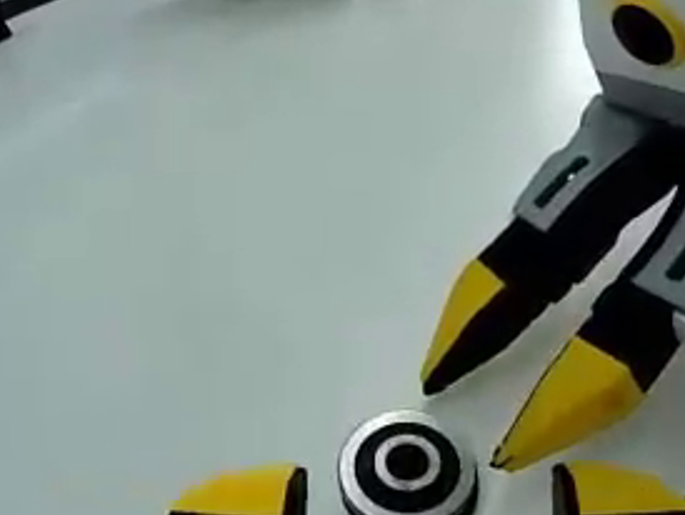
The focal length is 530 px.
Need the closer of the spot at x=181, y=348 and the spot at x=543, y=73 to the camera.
the spot at x=181, y=348
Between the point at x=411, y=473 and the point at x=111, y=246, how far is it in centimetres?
about 20.0 centimeters
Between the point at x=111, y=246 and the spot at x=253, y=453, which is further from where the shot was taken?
the point at x=111, y=246
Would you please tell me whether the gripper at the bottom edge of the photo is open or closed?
It is open.
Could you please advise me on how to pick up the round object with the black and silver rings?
Grip it gently by its outer sides, keeping the fingers on either side of it.
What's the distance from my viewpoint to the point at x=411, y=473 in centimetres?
about 14.7 centimeters
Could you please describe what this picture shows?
A round object with concentric black and silver rings sits on a pale, smooth surface, with yellow gripper tips at the bottom edge and another gripper with yellow-and-black fingers reaching in from the right.
